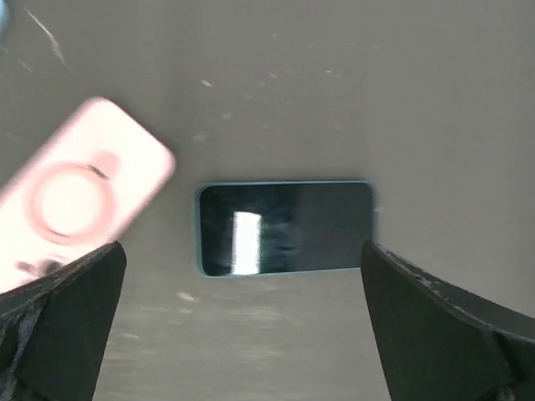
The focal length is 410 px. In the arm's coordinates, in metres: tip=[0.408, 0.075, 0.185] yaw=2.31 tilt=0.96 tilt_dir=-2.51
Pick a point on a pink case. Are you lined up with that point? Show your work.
Pink case: pixel (68, 199)
Going straight down, the gripper lands at: (213, 239)
Gap right in the image ~ -0.102 m
Gap up in the image ~ 0.027 m
Image right, in the arm's axes = (cos(yaw), sin(yaw)) = (cos(2.31), sin(2.31)) = (-0.674, 0.739)
Image up, in the arm's axes = (-sin(yaw), cos(yaw)) = (-0.739, -0.674)
Move = gap right * image right + gap up * image up = -0.102 * (-0.674, 0.739) + 0.027 * (-0.739, -0.674) = (0.049, -0.094) m
New position = tip + move = (0.408, 0.075) + (0.049, -0.094) = (0.457, -0.019) m
Distance to move = sqrt(0.049**2 + (-0.094)**2) = 0.106 m
Lined up (within 0.02 m)? 0.106 >= 0.02, so no
